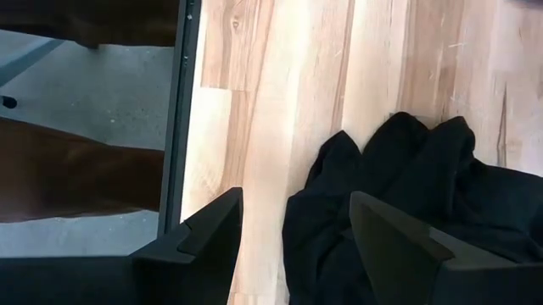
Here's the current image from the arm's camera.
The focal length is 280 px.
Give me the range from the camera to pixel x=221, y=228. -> About 7.3 cm
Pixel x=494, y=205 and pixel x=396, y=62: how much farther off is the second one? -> About 4.2 cm
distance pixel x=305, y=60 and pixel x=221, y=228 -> About 21.7 cm
